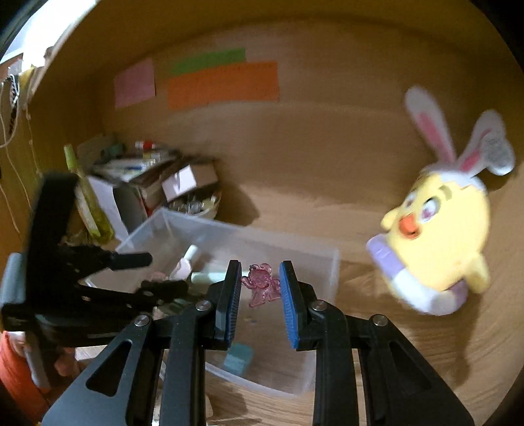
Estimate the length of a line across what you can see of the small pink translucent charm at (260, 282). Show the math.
True size: about 2.5 cm
Opposite edges: (255, 264), (266, 300)
Apparent size = sqrt((266 - 255)^2 + (300 - 264)^2) = 38 px
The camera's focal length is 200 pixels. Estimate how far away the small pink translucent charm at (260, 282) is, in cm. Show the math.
Distance from the camera = focal length * true size / apparent size = 200 * 2.5 / 38 = 13.2 cm
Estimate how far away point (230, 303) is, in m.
0.08
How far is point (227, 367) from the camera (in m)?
0.14
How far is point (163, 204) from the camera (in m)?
0.34
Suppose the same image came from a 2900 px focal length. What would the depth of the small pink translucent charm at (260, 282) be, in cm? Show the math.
Distance from the camera = focal length * true size / apparent size = 2900 * 2.5 / 38 = 190.8 cm
